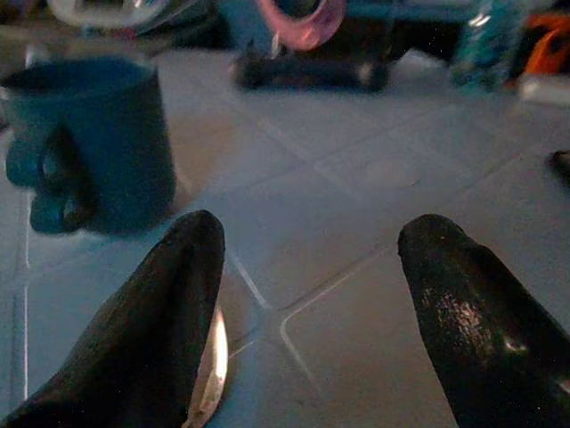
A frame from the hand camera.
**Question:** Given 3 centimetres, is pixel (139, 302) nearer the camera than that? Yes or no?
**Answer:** No.

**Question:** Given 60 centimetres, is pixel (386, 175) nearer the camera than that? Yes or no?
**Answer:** Yes.

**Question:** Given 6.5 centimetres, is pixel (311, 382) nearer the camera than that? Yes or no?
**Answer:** No.

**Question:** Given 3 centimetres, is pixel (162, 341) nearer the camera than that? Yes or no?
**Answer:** No.

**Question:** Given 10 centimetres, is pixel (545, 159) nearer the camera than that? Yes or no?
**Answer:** No.

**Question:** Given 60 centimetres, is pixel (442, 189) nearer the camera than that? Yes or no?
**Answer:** Yes.

